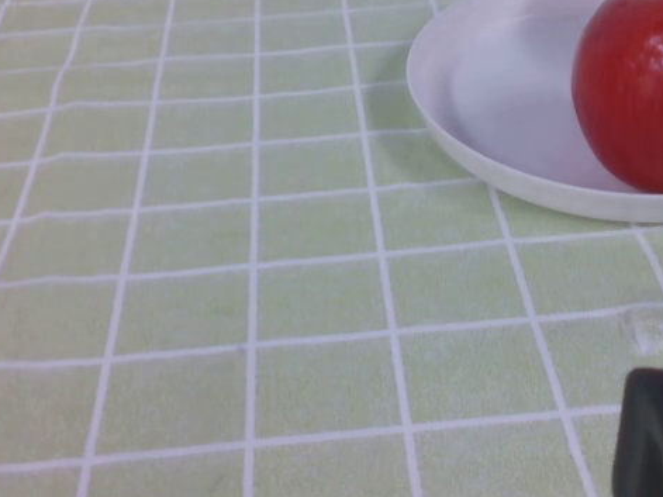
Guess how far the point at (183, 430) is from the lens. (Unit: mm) 265 mm
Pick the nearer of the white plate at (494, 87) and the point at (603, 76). the point at (603, 76)
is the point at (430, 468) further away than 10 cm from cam yep
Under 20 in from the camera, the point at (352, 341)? yep
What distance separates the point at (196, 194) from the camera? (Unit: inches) 13.9 in
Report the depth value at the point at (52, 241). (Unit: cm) 33.9 cm
